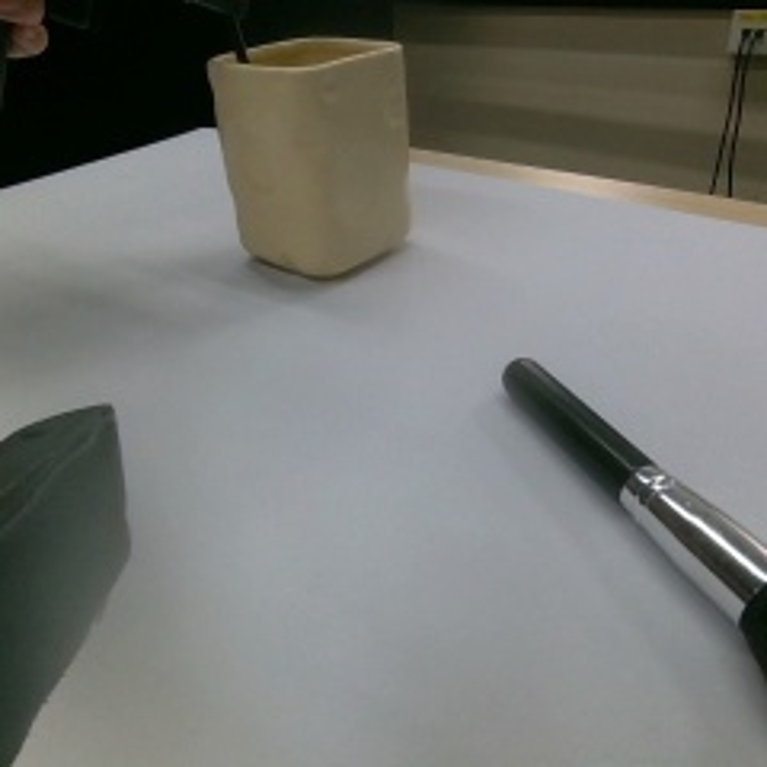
After applying np.flipud to the image, which would appear lower, the cream square cup or the silver ferrule?
=> the cream square cup
If the silver ferrule and the cream square cup were packed into a tray keeping their left-to-right order from the photo, which end would the silver ferrule go in, right or left?
=> right
Turn this photo 90° to the right: does the silver ferrule end up below or above the cream square cup?
=> below
Scanning the photo bottom row first and moving up, which gets encountered later, the cream square cup or the silver ferrule?
=> the cream square cup
